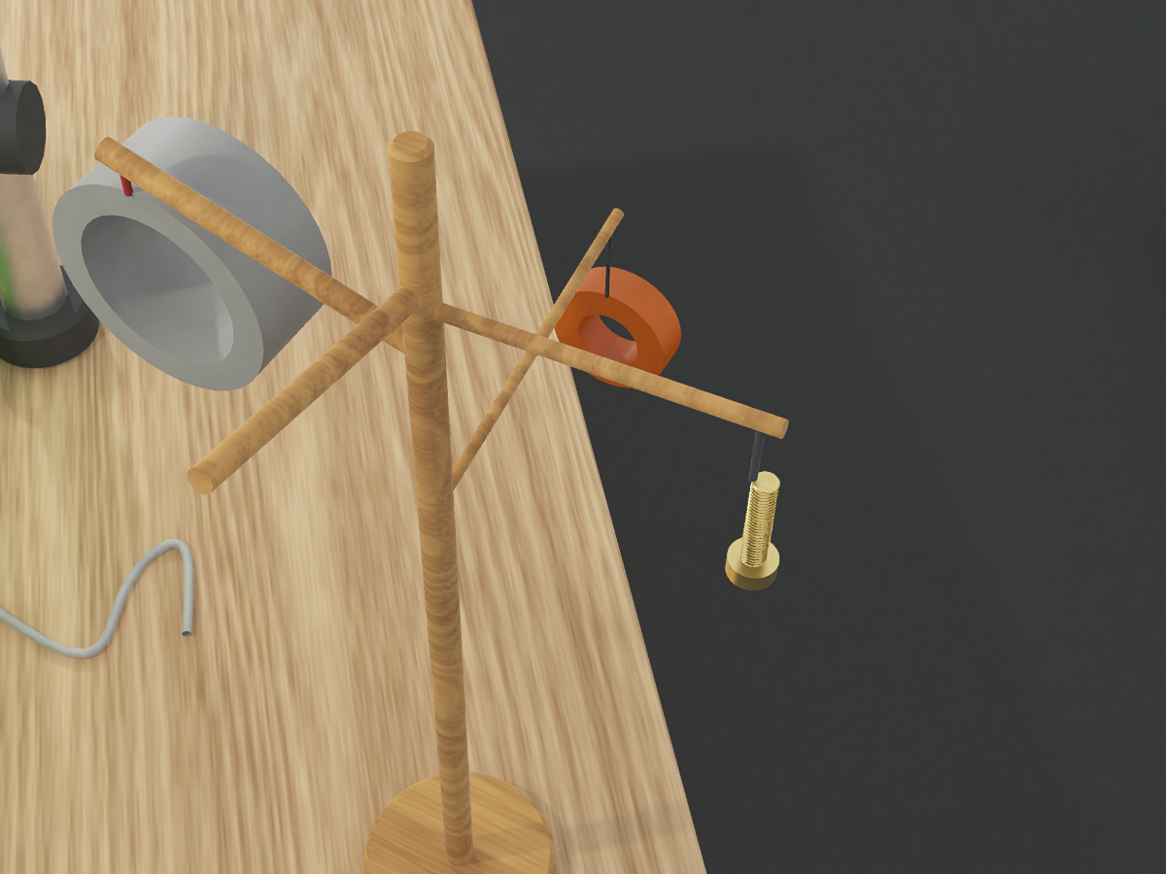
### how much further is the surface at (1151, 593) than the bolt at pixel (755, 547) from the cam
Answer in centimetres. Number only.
141.0

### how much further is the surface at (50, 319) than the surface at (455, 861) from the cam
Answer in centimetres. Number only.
23.6

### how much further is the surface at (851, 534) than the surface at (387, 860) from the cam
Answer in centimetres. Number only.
113.5

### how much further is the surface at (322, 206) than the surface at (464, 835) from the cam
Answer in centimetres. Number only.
39.0

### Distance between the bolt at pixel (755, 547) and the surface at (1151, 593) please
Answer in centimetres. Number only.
154.5

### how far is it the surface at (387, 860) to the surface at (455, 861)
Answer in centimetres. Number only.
3.8

